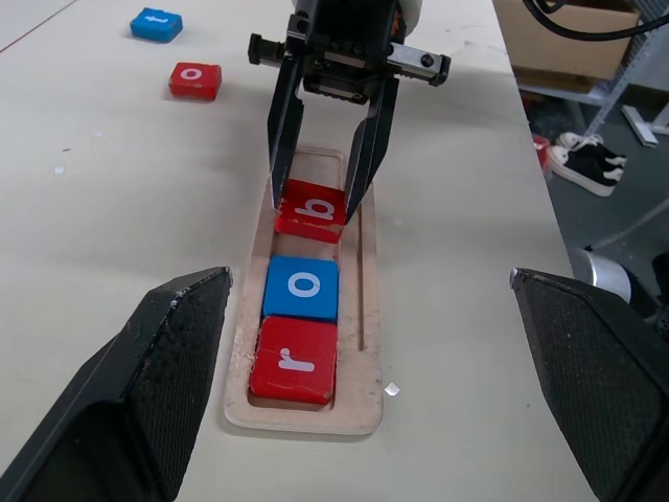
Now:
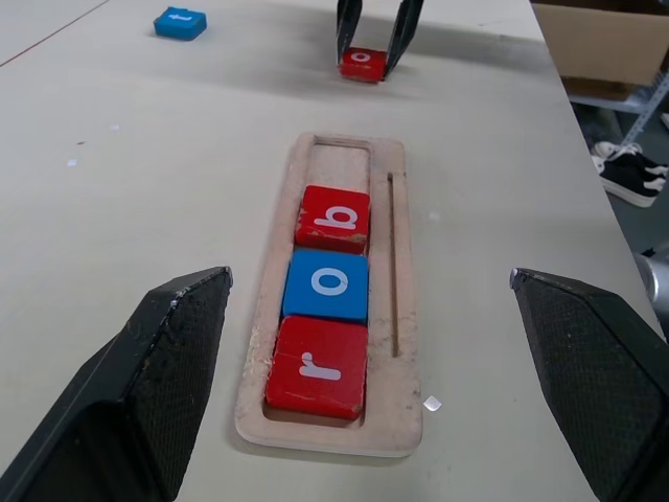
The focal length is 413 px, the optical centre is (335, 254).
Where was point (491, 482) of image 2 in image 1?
[439, 453]
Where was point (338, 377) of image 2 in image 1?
[311, 368]
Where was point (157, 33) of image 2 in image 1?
[133, 35]
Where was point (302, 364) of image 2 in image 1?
[281, 358]
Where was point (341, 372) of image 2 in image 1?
[314, 365]
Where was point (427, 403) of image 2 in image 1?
[387, 389]
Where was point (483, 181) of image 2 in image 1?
[443, 188]
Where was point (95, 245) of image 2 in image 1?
[88, 251]
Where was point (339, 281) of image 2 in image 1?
[312, 284]
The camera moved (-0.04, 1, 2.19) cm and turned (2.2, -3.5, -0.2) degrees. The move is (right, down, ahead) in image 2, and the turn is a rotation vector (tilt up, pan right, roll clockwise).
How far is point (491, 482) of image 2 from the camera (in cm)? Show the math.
Same point in image 1: (439, 453)
Lens distortion: small
Without the rotation = (439, 453) rotated by (-2.2, 3.5, 0.2) degrees = (468, 477)
Disparity in x = 468 - 491 = -23 px
Pixels from centre = 468 - 335 = 133 px
Depth = (focal length * move right - pixels from centre * move ahead) / disparity = (413 * (-0.04) - 133 * 2.19) / (-23) = (-16.52 - 291.27) / (-23) = -307.79 / (-23) = 13.4 cm
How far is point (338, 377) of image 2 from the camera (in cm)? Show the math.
Same point in image 1: (311, 368)
Lens distortion: small
Without the rotation = (311, 368) rotated by (-2.2, 3.5, 0.2) degrees = (336, 385)
Disparity in y = 385 - 377 = 8 px, too small to triangulate
Depth ~ 13.8 cm
